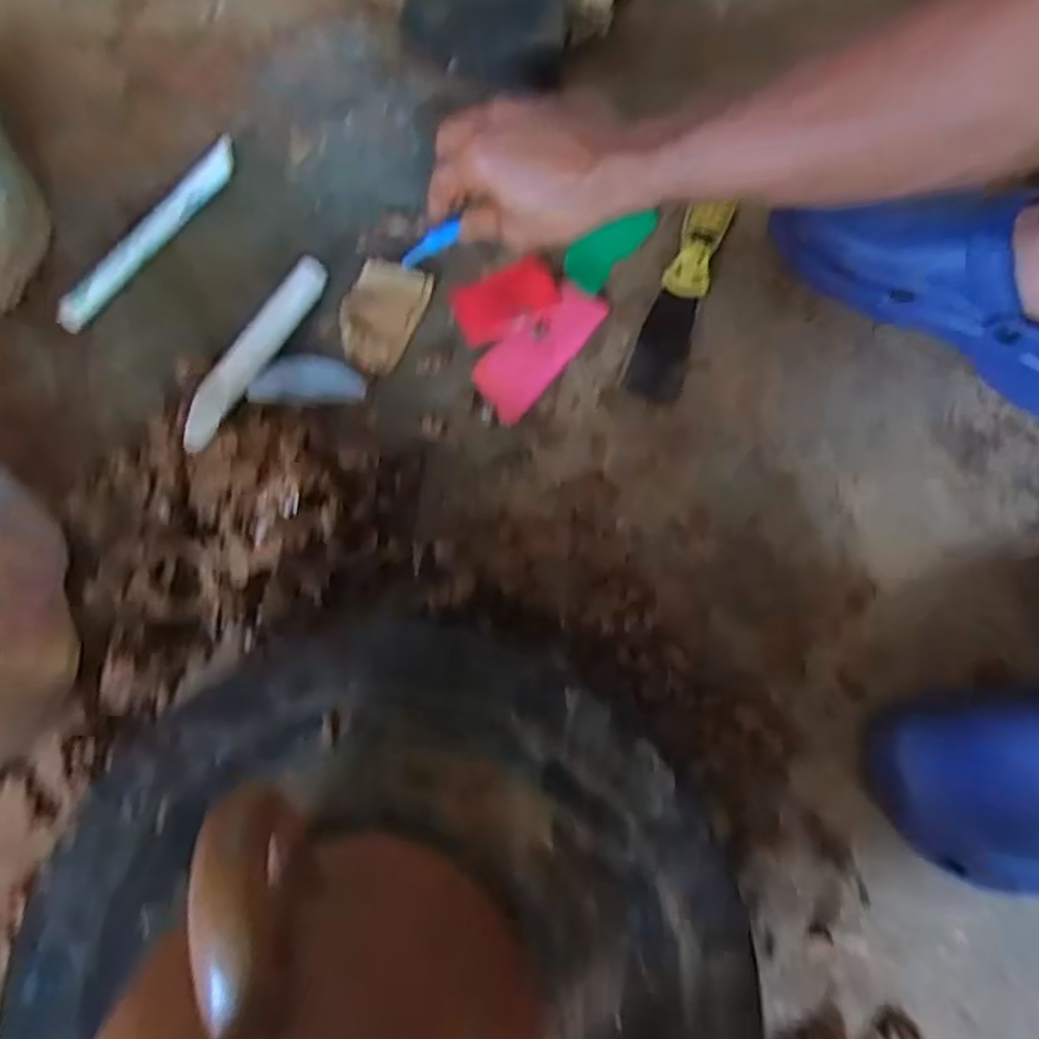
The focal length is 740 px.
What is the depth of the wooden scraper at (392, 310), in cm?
53.3
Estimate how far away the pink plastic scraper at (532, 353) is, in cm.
52.5
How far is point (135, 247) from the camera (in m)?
0.543
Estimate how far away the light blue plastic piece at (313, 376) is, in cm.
51.2
